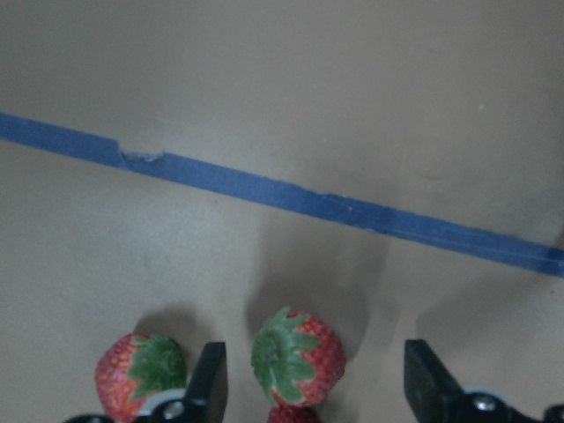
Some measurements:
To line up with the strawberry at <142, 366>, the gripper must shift left.
